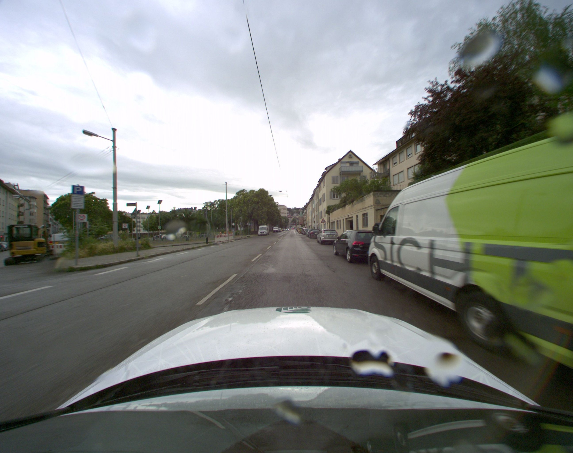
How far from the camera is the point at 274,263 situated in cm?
925

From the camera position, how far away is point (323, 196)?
4805 centimetres

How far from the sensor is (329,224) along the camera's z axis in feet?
140

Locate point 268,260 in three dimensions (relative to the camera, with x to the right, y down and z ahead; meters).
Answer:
(-1.04, 1.65, 10.16)

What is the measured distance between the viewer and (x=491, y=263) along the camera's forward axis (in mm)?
2611

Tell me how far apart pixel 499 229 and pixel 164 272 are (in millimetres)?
9189

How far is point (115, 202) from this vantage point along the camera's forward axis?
55.7 feet

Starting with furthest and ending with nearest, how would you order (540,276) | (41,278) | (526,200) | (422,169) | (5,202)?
(5,202) > (422,169) > (41,278) > (526,200) > (540,276)

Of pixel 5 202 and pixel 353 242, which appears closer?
pixel 353 242

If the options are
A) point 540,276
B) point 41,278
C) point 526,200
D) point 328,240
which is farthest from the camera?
point 328,240

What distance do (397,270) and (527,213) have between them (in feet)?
9.49

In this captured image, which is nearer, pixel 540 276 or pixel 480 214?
pixel 540 276

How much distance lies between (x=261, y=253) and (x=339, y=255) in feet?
15.0

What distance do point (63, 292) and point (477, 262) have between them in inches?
358

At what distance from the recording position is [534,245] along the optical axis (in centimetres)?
218

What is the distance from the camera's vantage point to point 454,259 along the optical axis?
3.16 metres

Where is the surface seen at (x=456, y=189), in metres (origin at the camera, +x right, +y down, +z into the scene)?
(2.56, -0.55, 3.30)

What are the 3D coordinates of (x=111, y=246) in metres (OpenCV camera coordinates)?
(-13.91, 1.59, 16.62)

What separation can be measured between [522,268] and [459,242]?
0.90 meters

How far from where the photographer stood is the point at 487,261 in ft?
8.76

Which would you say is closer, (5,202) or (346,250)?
(346,250)

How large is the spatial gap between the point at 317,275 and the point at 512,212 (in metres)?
5.05

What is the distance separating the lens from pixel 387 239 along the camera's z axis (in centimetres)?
554
